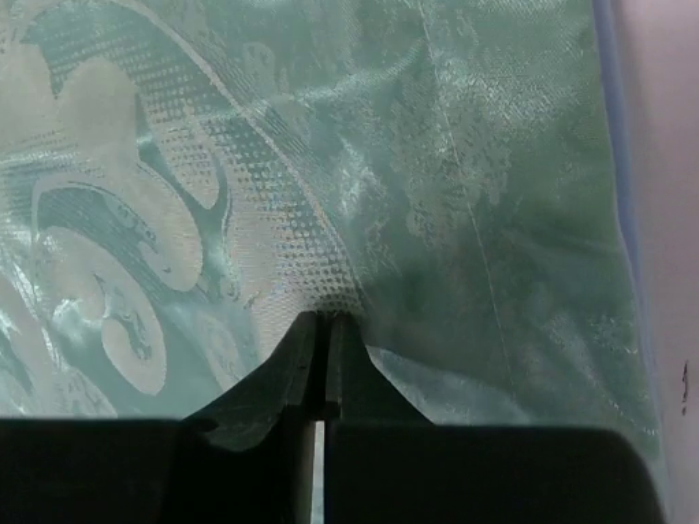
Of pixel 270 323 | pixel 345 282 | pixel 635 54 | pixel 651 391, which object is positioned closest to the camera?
pixel 635 54

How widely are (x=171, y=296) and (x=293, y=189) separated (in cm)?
7.0

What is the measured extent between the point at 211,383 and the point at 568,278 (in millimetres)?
128

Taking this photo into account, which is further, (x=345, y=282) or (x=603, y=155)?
(x=345, y=282)

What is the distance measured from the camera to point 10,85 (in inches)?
6.79

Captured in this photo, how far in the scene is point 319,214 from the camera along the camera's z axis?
12.8 centimetres

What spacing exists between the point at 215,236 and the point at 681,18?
11.7 cm

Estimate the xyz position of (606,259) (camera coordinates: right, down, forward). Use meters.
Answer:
(0.047, 0.000, 0.097)

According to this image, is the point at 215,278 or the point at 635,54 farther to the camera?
the point at 215,278

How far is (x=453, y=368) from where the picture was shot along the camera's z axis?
4.98 inches

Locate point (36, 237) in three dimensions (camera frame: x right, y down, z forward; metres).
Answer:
(-0.120, -0.009, 0.204)

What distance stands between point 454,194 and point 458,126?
14 mm

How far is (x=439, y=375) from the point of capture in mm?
129

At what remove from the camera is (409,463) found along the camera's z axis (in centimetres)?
3.2

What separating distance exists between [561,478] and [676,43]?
0.242 ft

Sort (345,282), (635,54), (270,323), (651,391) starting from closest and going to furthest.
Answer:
(635,54) → (651,391) → (345,282) → (270,323)

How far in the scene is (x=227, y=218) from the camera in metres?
0.146

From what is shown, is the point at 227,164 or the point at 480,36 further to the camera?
the point at 227,164

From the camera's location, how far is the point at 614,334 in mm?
102

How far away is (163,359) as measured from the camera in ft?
0.638

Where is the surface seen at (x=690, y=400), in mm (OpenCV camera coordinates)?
(66, 27, 104)

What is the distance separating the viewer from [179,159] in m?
0.146
